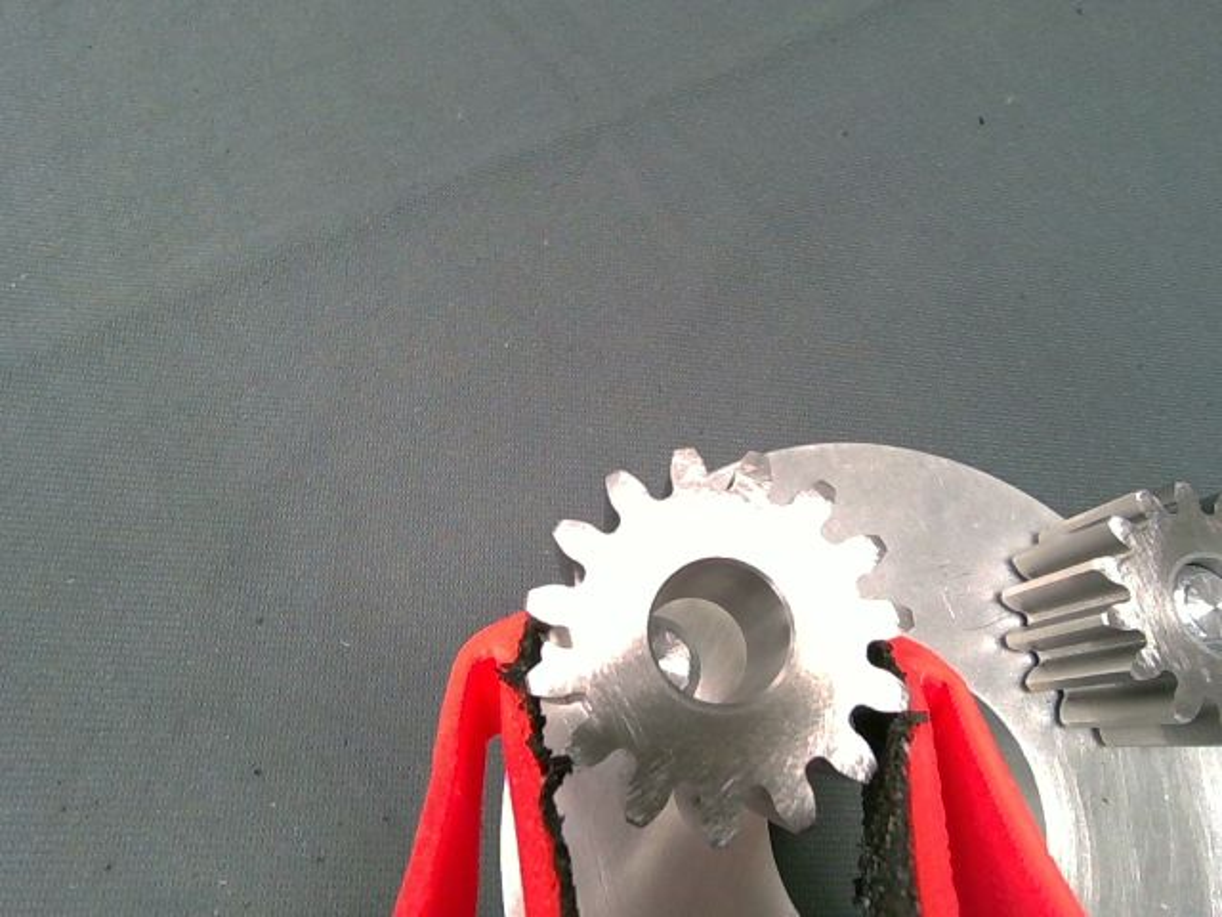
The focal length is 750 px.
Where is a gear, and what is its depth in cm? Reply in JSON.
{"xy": [715, 629], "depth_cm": 9.9}
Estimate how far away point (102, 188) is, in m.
0.147
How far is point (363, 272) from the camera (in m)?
0.149
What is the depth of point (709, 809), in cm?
7.4
